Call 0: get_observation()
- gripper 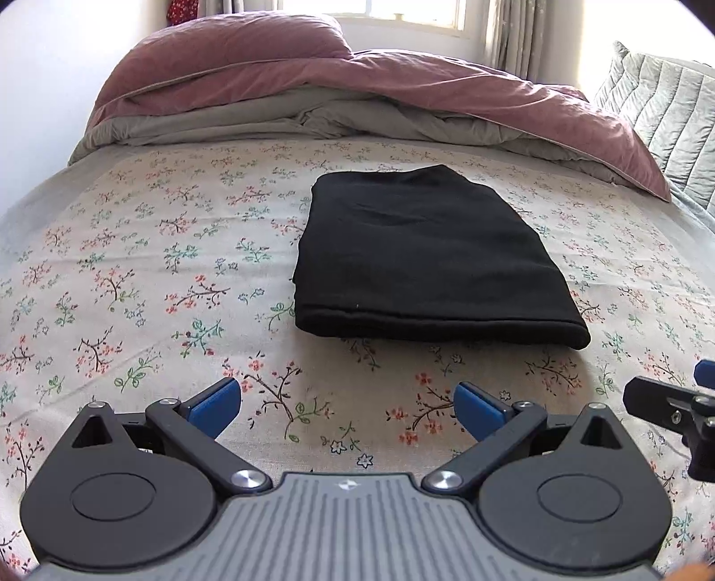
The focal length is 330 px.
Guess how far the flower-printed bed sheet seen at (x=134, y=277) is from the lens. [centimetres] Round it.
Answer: around 26 cm
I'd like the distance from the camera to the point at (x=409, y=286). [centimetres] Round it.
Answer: around 24 cm
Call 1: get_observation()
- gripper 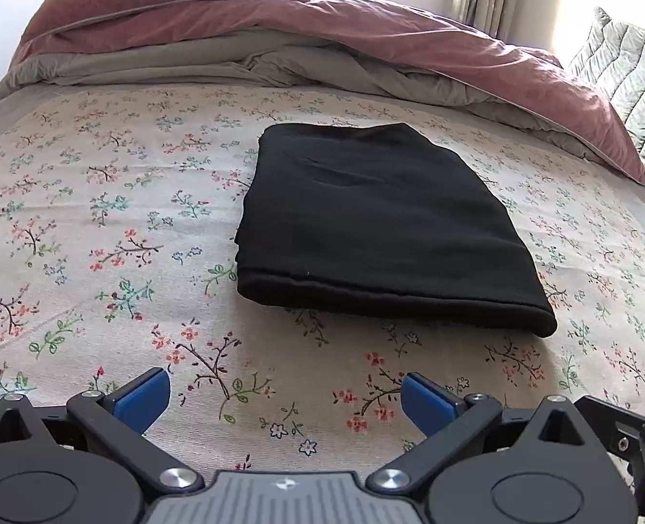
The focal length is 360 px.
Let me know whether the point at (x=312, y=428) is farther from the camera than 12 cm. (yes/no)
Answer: yes
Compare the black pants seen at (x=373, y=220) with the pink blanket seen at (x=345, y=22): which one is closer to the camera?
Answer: the black pants
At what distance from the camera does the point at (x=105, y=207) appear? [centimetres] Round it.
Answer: around 26 cm
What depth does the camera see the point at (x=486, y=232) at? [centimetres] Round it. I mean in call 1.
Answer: around 28 cm
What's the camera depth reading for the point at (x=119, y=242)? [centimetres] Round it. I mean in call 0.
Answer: around 29 cm
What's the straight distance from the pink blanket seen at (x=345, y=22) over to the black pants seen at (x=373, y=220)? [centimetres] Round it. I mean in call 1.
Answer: around 47 cm
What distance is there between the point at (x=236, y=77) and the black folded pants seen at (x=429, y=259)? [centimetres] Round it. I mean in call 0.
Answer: around 58 cm
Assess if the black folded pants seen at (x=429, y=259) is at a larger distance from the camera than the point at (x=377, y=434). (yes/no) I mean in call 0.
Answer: yes
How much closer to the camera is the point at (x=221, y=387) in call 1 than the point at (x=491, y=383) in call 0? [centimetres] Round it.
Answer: 3 cm
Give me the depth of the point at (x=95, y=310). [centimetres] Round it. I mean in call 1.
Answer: around 19 cm
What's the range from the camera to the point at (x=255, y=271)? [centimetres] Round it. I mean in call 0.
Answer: around 27 cm
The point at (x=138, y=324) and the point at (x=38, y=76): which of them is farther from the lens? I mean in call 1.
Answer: the point at (x=38, y=76)
